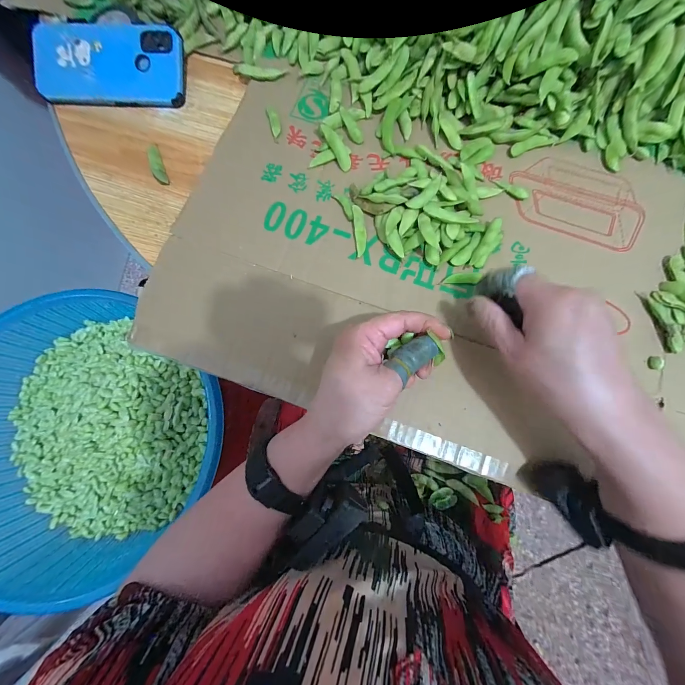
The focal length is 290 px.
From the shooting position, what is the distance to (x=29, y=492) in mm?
459

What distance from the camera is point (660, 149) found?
1.021 feet

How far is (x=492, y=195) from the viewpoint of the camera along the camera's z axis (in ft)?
0.993

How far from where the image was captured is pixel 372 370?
0.206m

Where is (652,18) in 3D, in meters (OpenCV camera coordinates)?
(0.291, -0.304, 0.272)

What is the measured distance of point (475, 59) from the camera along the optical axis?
28.5 centimetres

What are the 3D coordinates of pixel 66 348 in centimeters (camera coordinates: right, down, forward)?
(-46.0, 1.0, 48.3)

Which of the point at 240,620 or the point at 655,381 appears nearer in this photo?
the point at 240,620

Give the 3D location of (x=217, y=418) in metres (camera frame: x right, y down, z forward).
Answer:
(-0.174, 0.106, 0.405)

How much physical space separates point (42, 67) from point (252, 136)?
0.240 metres

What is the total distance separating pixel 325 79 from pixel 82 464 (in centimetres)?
62.7

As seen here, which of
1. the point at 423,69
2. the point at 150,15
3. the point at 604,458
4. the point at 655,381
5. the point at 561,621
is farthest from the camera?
the point at 561,621

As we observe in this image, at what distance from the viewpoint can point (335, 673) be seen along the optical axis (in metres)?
0.167

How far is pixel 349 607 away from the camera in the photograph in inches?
8.06

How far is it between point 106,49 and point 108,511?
606 millimetres

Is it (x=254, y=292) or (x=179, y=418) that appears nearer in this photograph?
(x=254, y=292)

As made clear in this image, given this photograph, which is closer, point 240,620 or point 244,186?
point 240,620

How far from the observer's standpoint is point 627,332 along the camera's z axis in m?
0.280

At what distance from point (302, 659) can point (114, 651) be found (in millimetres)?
111

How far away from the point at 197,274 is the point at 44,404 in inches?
16.65

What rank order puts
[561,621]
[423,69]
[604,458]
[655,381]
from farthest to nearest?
[561,621]
[423,69]
[655,381]
[604,458]

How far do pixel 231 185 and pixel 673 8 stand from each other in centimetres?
44.4

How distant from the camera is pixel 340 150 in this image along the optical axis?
0.305 metres
